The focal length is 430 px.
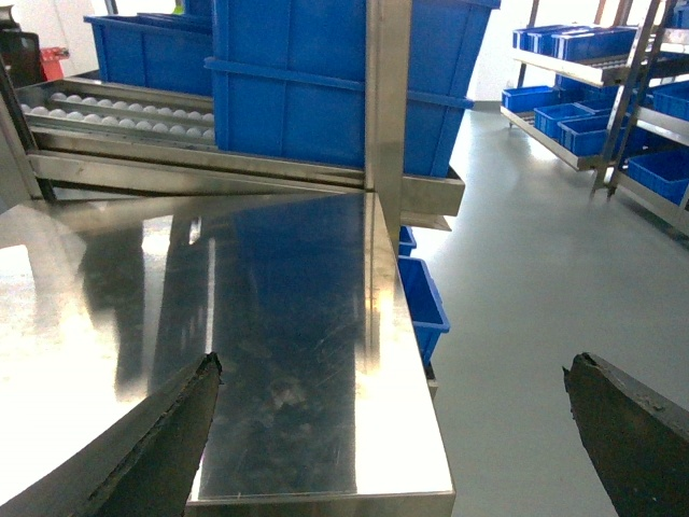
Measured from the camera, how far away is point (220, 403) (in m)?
0.347

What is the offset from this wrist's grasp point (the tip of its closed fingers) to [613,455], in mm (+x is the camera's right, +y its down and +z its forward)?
(42, 14, -18)

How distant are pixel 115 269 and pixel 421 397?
0.411 m

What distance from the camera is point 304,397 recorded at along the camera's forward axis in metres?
0.353

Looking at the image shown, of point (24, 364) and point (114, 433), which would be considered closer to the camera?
point (114, 433)

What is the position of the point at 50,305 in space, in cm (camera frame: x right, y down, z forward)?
(-32.9, 4.2, 46.4)

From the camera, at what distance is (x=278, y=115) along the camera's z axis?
0.793 meters

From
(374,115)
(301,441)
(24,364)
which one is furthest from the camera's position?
(374,115)

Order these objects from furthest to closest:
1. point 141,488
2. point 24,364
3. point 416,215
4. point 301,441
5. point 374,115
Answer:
1. point 416,215
2. point 374,115
3. point 24,364
4. point 301,441
5. point 141,488

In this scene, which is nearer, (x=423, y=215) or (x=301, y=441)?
(x=301, y=441)

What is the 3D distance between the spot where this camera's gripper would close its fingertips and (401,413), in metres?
0.259

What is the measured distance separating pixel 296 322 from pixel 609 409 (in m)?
0.376

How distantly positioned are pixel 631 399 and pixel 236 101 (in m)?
0.817

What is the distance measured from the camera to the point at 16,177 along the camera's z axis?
0.723m

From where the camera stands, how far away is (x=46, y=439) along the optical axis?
1.038ft

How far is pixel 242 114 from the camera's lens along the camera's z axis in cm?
79.3

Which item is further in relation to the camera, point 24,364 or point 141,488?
point 24,364

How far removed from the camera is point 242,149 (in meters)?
0.826

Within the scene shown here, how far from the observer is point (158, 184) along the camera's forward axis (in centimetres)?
75.8

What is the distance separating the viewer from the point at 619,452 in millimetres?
81

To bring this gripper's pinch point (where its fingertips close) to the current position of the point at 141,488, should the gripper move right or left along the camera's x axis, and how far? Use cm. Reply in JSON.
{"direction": "left", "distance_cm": 4.5}

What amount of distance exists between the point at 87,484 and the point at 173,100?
4.094ft

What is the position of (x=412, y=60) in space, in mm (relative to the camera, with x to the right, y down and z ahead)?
(105, -356, 739)

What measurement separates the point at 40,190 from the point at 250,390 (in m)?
0.642

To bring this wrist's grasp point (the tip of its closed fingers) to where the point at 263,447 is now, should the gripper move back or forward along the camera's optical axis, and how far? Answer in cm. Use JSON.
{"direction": "forward", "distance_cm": 21.0}

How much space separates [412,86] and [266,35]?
266mm

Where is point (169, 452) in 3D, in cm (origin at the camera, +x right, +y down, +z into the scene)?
(-3.5, 3.5, 8.1)
